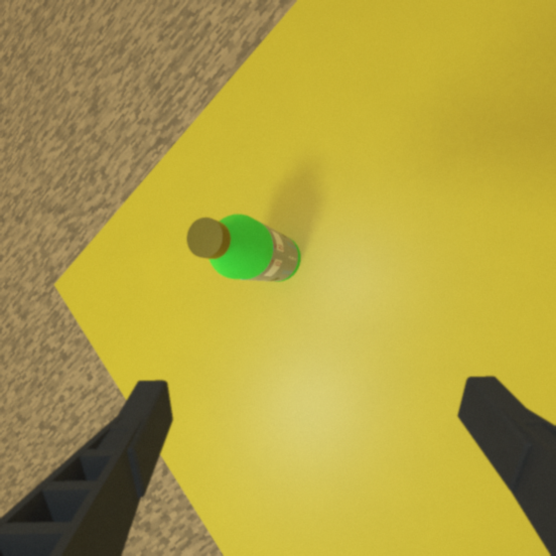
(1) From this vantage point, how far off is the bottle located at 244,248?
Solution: approximately 10.2 in
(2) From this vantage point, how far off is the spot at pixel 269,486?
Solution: approximately 15.7 in
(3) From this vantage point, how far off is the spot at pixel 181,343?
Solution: approximately 17.5 in
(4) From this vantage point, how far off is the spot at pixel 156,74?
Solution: approximately 52.6 in
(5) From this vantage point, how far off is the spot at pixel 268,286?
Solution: approximately 16.0 in
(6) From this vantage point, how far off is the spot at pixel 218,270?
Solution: approximately 11.0 in
